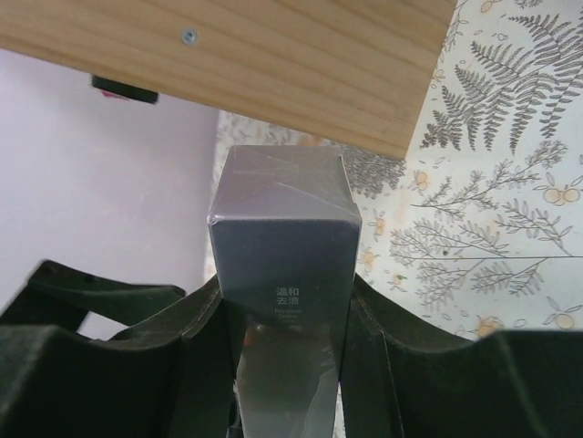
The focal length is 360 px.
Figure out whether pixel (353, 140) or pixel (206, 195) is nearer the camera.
pixel (353, 140)
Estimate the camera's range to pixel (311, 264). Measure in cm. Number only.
9.3
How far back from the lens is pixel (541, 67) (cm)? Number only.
23.7
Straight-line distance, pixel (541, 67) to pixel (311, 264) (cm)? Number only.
24.6
